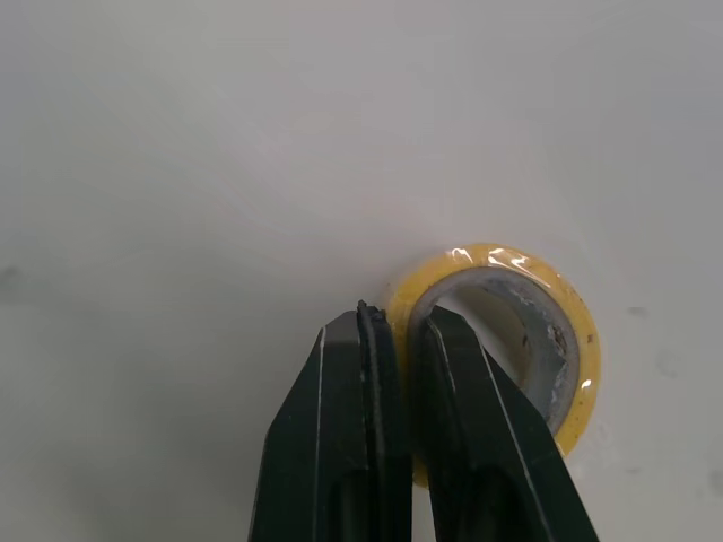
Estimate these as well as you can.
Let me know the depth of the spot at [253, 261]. 104 millimetres
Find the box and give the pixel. box not visible
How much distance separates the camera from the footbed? not in frame
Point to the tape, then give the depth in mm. [508, 263], 92 millimetres
